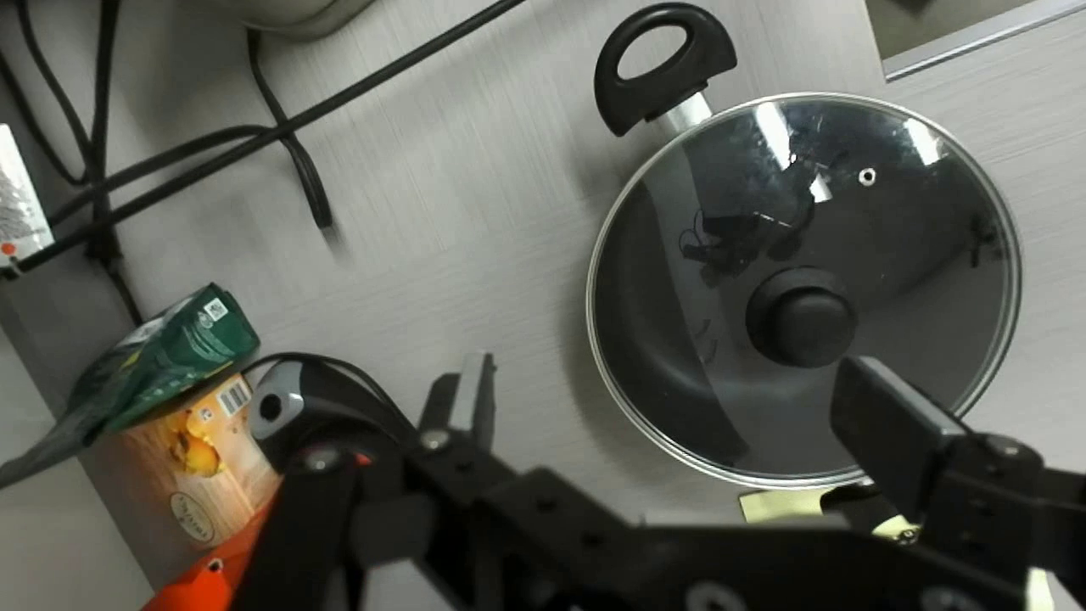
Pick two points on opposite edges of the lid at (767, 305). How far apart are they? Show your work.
Physical size ≈ 25.6 cm
Opposite edges: (614, 399), (986, 174)
Apparent size = sqrt((986 - 614)^2 + (399 - 174)^2) = 435 px
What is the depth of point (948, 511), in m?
0.091
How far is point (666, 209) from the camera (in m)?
0.398
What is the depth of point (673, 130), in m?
0.394
